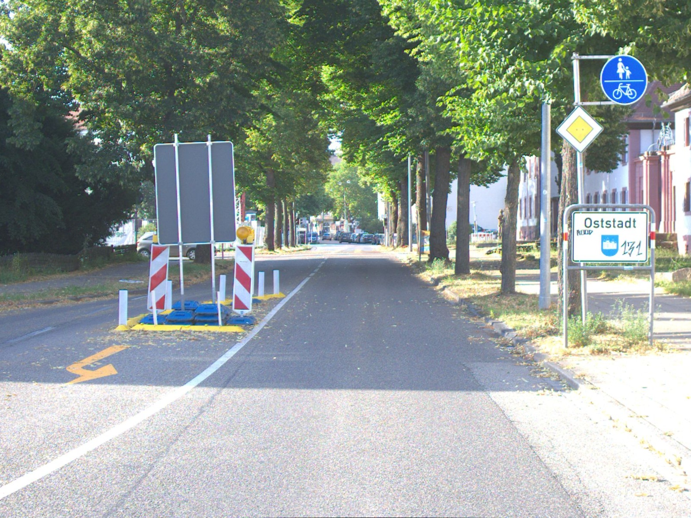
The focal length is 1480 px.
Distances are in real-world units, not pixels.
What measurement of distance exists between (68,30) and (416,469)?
31.1 m

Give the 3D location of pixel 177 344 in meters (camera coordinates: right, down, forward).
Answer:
(-2.19, 1.10, 19.33)

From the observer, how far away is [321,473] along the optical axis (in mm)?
9577

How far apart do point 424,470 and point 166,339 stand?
10.8m

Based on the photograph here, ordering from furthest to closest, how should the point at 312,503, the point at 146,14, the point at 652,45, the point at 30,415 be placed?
the point at 146,14, the point at 652,45, the point at 30,415, the point at 312,503

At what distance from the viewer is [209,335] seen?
68.6ft

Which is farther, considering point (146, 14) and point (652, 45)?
point (146, 14)

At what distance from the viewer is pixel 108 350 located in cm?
1833

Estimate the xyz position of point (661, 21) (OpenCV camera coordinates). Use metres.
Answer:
(3.95, -2.95, 18.42)

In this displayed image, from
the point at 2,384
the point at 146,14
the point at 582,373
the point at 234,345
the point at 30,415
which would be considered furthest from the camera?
the point at 146,14

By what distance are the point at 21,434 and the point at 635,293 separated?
2034 cm

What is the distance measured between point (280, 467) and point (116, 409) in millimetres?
3300

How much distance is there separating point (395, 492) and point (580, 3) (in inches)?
450

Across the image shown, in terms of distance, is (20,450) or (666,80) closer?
(20,450)

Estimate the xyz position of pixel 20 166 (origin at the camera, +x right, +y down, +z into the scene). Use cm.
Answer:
(-1157, -326, 5277)

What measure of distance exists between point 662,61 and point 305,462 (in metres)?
9.96

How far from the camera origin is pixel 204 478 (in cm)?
931

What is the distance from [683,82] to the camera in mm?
20224

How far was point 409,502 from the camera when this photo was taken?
28.2 ft

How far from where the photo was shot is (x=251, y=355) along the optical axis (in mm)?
18019

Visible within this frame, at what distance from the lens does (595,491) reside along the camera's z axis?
8.99 meters

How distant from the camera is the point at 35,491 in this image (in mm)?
8776
